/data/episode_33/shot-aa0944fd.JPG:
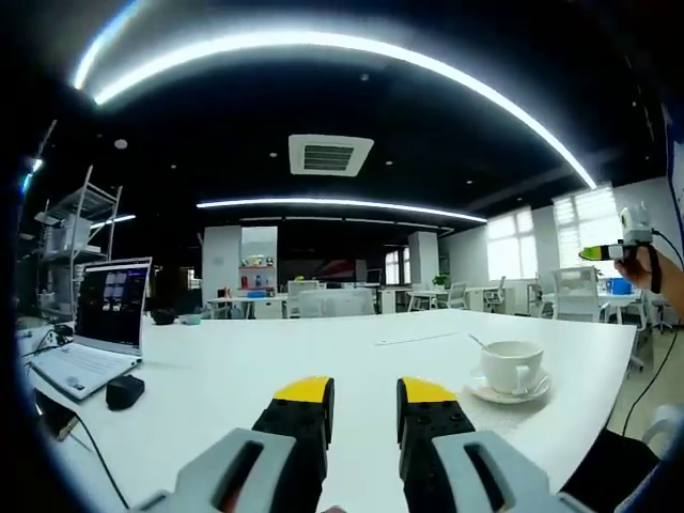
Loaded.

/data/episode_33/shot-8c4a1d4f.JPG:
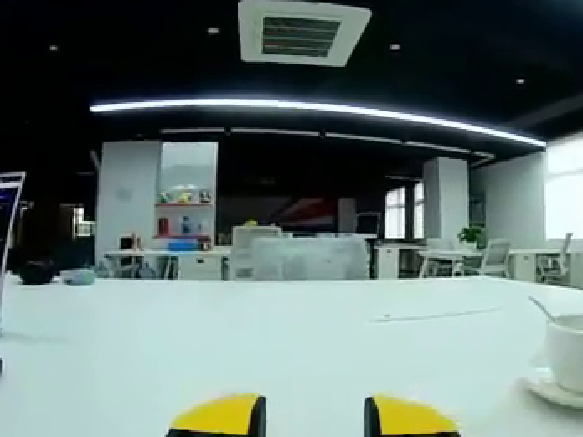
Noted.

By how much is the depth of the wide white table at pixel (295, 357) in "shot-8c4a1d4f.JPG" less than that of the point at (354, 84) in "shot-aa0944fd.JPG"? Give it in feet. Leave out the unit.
3.5
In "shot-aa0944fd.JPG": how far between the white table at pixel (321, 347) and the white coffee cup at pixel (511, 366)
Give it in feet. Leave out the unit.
1.6
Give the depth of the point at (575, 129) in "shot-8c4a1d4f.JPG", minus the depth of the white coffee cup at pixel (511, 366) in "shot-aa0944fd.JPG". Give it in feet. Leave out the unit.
12.6
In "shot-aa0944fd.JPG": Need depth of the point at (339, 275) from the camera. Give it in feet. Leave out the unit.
19.0
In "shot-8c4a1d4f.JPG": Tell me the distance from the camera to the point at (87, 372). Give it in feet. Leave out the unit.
1.0
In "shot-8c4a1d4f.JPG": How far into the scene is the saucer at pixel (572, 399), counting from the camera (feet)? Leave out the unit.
0.7
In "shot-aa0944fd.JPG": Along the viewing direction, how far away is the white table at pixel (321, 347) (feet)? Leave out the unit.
2.0
